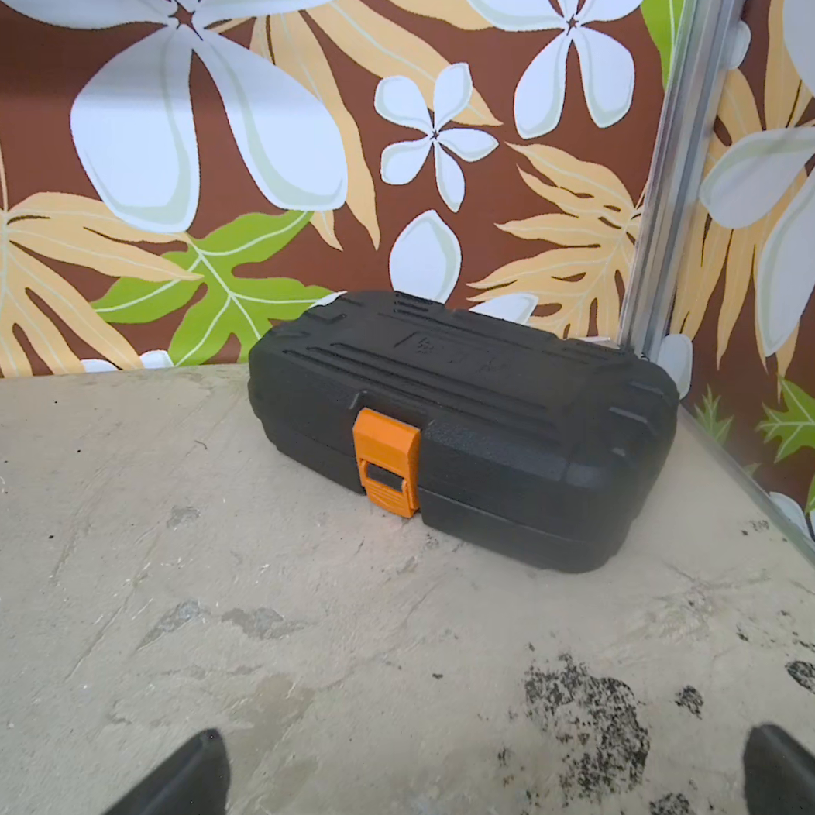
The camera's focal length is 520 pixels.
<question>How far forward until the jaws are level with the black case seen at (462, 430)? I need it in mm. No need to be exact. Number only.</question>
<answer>170</answer>
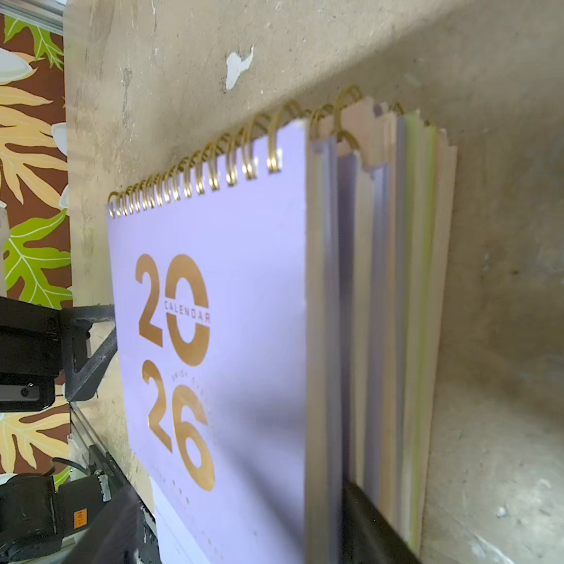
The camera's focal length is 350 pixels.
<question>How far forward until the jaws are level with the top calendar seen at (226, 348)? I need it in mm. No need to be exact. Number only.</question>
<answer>22</answer>
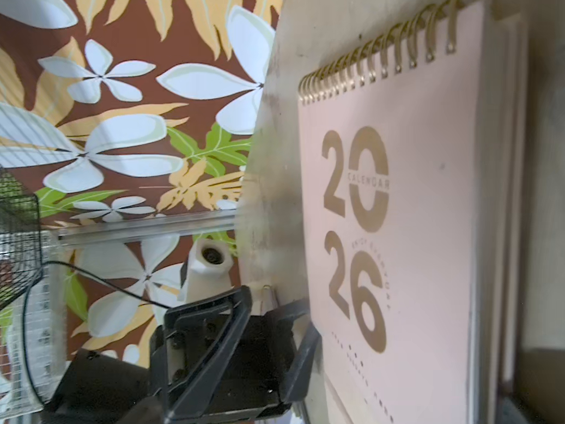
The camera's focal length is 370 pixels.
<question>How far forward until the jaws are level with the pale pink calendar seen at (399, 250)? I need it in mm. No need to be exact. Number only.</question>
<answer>44</answer>
